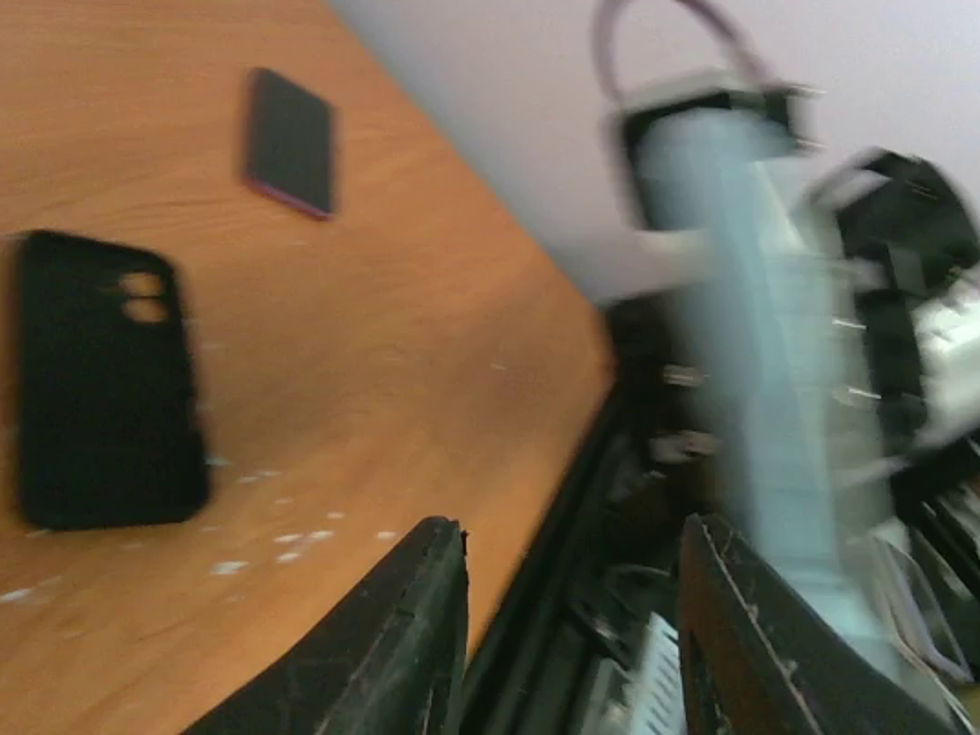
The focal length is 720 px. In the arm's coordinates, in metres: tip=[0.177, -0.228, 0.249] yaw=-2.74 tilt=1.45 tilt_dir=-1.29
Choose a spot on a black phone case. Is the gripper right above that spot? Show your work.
Black phone case: pixel (112, 452)
Going straight down, the gripper lands: below the image
Error right in the image: about -0.038 m
Error up in the image: about 0.155 m
Image right, in the arm's axes = (cos(yaw), sin(yaw)) = (cos(-2.74), sin(-2.74)) = (-0.920, -0.391)
Image up, in the arm's axes = (-sin(yaw), cos(yaw)) = (0.391, -0.920)
Move = error right * image right + error up * image up = -0.038 * (-0.920, -0.391) + 0.155 * (0.391, -0.920) = (0.096, -0.128) m
Goal = tip + move = (0.177, -0.228) + (0.096, -0.128) = (0.273, -0.356) m
Length of the move = sqrt(0.096^2 + (-0.128)^2) = 0.160 m
Lined up (within 0.02 m)? 0.160 >= 0.02, so no
